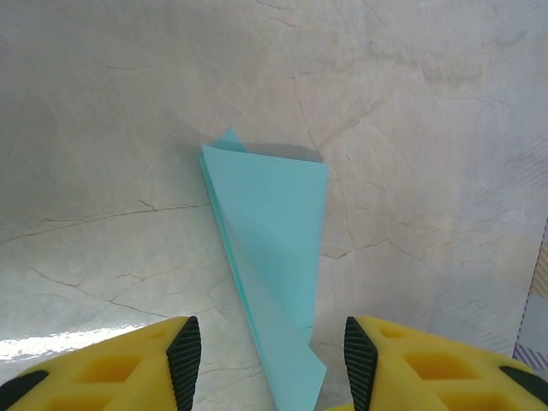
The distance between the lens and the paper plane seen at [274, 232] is 17.5 centimetres.
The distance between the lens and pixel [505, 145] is 34.6 centimetres.
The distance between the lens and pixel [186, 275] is 15.0 centimetres.
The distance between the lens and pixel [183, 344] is 7.9 centimetres.
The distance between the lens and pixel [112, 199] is 12.6 centimetres.
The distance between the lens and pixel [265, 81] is 15.7 centimetres.
